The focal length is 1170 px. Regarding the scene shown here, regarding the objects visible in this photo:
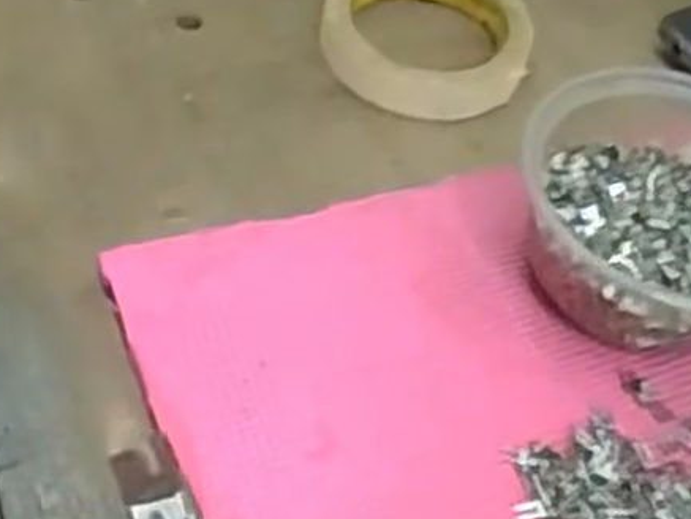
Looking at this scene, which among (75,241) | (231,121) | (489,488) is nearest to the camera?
(489,488)

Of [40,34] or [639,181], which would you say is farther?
[40,34]

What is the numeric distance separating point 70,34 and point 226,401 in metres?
0.21

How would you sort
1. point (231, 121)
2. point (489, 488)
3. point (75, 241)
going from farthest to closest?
point (231, 121) > point (75, 241) > point (489, 488)

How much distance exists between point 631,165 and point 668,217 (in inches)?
1.11

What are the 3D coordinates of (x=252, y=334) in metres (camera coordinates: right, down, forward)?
(-0.035, 0.028, 0.441)

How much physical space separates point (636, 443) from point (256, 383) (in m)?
0.14

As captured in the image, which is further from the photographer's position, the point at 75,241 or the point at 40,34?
the point at 40,34

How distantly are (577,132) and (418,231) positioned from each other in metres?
0.08

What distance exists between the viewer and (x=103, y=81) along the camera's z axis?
1.715 feet

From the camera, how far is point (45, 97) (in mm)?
515

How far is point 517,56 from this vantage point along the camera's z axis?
1.802 ft

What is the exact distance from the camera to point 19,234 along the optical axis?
0.47 m

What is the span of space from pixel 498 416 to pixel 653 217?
0.10 metres

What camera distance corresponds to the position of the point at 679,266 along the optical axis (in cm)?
46.1

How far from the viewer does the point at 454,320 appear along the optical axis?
468 millimetres

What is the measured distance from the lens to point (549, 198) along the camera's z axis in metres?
0.46

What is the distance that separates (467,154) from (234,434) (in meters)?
0.18

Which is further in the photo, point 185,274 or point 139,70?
point 139,70

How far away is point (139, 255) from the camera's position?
1.493 ft

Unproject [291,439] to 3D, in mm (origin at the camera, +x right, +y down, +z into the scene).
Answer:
(-20, 63, 421)

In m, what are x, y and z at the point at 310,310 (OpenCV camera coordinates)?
(-0.014, 0.020, 0.456)

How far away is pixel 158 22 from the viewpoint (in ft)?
1.82
